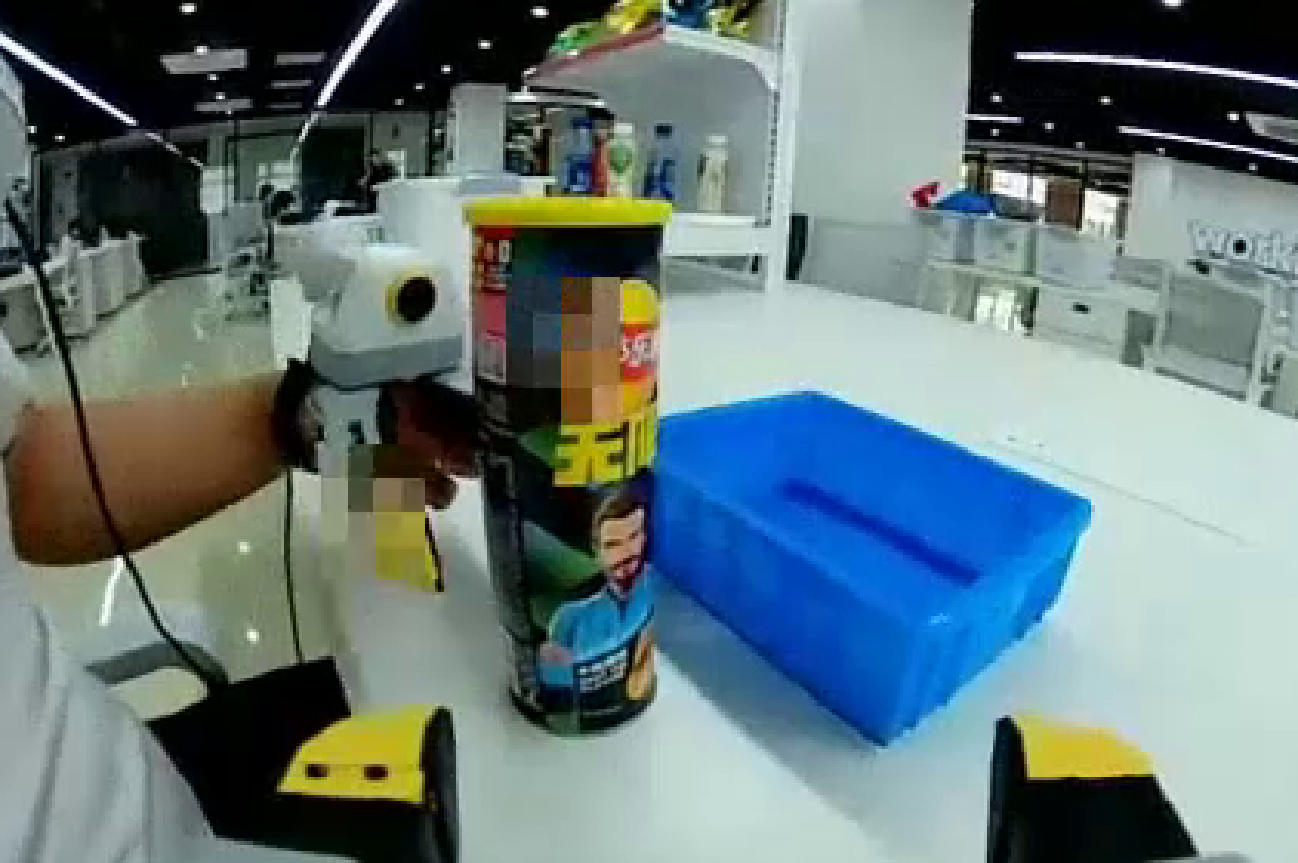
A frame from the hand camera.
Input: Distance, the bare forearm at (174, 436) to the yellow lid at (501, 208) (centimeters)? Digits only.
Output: 26.9
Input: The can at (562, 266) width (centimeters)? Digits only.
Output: 5.7
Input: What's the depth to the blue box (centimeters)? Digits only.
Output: 39.6
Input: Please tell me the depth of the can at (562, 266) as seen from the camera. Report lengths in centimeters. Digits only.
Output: 17.5
